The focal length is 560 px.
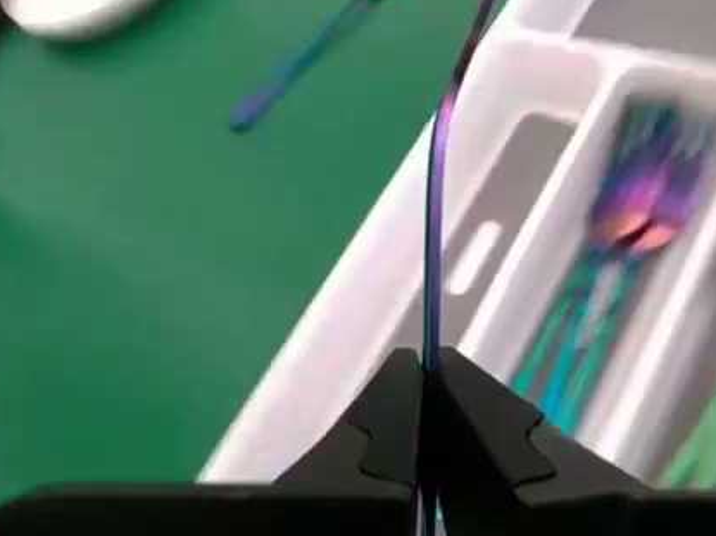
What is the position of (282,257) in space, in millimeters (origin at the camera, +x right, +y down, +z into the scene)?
(-42, -6, 311)

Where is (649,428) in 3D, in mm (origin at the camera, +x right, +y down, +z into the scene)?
(111, 61, 208)

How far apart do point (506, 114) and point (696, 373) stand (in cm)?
15.3

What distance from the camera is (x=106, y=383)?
1.021 feet

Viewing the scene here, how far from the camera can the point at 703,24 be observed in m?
0.280

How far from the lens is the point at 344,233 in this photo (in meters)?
0.304

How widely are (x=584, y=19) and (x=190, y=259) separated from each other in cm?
26.5

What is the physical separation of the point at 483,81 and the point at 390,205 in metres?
0.081

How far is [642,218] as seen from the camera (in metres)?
0.237

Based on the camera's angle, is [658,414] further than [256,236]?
No

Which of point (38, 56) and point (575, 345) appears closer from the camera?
point (575, 345)

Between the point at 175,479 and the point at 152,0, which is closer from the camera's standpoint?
the point at 175,479

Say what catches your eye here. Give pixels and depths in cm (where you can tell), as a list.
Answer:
- fork (432, 199)
- forks (623, 216): 24.2 cm
- tray (540, 61): 26.3 cm

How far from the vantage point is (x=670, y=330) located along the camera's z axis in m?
0.194

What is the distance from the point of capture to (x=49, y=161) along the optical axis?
0.420 metres

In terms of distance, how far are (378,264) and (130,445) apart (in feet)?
0.534

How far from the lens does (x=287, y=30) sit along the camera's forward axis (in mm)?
399

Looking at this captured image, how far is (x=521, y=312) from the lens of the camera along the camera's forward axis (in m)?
0.237
